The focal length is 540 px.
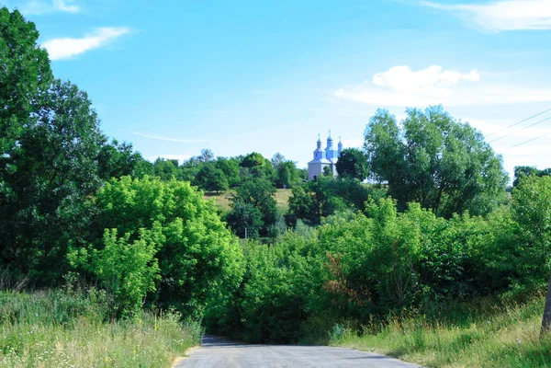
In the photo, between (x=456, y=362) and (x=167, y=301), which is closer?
(x=456, y=362)

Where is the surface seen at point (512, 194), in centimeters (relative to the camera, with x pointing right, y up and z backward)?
(827, -37, -1881)

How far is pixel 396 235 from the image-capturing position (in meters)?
21.9

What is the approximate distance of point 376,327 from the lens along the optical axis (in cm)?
2066

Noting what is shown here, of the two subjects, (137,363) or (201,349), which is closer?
(137,363)

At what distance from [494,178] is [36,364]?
46.1m

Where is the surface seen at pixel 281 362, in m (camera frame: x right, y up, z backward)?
(0.13, -3.94, -11.90)

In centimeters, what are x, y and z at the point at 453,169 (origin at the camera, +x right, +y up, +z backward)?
(1581, 127, -4803)

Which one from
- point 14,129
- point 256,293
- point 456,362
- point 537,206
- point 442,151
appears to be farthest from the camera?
point 442,151

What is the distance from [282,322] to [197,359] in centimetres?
2215

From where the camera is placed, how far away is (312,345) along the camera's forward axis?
22.6m

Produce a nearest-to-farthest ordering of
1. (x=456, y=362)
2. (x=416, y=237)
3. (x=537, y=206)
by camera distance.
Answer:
(x=456, y=362), (x=537, y=206), (x=416, y=237)

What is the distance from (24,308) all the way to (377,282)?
14.2m

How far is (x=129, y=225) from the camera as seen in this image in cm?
2933

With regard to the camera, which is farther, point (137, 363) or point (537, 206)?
point (537, 206)

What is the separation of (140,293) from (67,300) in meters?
5.68

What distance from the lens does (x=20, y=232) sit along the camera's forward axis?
30.1m

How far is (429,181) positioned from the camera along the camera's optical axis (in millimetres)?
48875

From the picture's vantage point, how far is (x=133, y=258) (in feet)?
70.2

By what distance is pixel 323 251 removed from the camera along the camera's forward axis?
31.5 meters

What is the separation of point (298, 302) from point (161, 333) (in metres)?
18.9

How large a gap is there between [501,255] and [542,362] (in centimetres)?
1051

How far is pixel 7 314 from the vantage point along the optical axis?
15758 mm
